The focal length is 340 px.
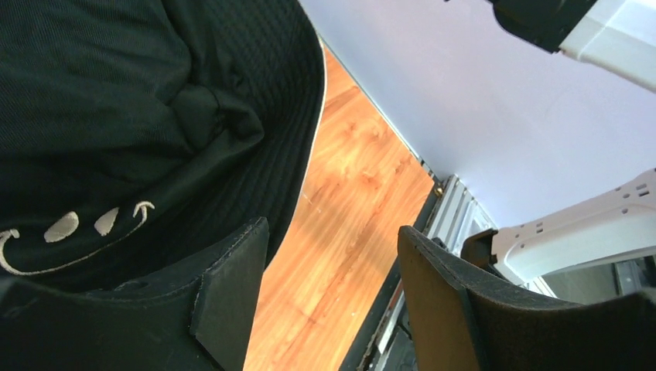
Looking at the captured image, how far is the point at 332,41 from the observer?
0.745 m

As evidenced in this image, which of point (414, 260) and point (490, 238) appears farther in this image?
point (490, 238)

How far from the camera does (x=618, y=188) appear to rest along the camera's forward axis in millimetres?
357

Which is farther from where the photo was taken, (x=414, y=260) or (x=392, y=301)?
(x=392, y=301)

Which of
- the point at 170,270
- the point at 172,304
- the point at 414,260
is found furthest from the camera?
the point at 414,260

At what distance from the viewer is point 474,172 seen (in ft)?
2.475

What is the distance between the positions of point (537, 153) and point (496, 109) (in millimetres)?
123

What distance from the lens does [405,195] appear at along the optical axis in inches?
24.58

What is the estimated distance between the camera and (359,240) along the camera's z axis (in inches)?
19.85

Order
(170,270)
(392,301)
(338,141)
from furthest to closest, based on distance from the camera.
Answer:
(338,141)
(392,301)
(170,270)

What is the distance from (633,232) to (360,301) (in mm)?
316

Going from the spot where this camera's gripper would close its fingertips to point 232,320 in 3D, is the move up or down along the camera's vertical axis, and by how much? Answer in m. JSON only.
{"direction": "down", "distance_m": 0.021}

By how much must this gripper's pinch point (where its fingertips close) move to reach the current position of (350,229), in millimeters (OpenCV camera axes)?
(26, 42, 354)

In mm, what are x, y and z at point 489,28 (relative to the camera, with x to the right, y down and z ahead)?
(277, -285, 590)

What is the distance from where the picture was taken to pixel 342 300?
44.3 cm

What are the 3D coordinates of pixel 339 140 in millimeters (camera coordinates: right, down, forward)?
(9, -83, 569)

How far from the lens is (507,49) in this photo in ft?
1.951

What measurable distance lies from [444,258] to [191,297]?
7.1 cm

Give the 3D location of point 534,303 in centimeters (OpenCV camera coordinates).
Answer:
(3.9, 2.3, 6.5)

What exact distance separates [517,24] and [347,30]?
0.529m

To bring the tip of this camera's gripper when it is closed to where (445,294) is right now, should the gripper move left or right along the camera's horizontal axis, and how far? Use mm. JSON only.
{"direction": "right", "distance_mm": 29}

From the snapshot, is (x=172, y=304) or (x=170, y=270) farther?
(x=170, y=270)

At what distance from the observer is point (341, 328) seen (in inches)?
16.77

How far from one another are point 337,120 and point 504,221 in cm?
48.7

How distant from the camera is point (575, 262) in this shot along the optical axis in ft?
1.258

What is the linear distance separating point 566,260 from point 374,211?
269mm

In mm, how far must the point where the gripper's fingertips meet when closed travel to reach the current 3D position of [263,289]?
265
